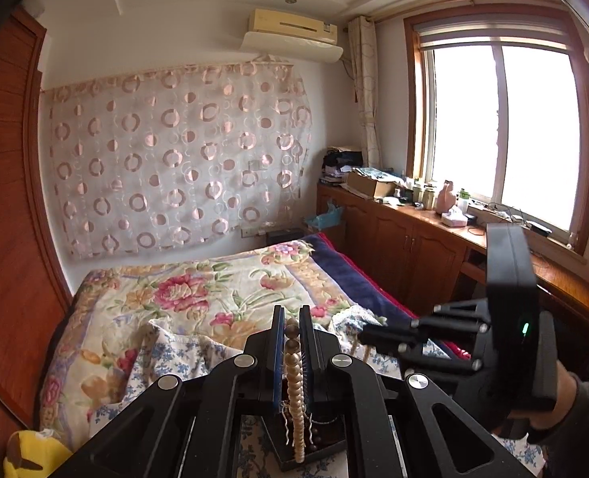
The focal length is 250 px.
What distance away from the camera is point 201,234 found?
2000 millimetres

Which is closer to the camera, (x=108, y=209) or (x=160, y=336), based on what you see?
(x=160, y=336)

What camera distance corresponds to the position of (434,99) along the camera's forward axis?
1.50m

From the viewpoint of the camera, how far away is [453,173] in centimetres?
157.0

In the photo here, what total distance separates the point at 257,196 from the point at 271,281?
43.43 inches

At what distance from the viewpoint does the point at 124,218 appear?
163.2 centimetres

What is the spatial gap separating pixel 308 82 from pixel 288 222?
1.34 meters

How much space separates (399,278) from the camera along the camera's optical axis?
5.182 feet

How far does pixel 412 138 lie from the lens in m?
1.71

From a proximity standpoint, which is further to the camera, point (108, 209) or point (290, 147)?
point (290, 147)

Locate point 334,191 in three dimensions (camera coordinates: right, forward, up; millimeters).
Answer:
(352, 2119, 418)

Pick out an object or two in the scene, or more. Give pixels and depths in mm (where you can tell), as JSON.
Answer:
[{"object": "dark jewelry box", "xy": [327, 444]}, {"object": "flowered quilt", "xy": [196, 287], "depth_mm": 1102}, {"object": "white pearl necklace", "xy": [295, 373]}, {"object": "cluttered wooden cabinet", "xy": [409, 239], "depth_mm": 1468}]

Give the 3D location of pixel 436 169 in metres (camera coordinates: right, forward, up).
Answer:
(1.148, 1.708, 0.577)

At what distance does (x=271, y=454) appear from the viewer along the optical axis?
0.793 feet

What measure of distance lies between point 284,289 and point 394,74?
1.98 meters

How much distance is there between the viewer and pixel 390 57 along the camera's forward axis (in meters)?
1.63

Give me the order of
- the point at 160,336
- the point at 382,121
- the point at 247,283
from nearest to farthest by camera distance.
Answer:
1. the point at 160,336
2. the point at 247,283
3. the point at 382,121

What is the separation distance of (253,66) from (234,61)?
0.549 feet
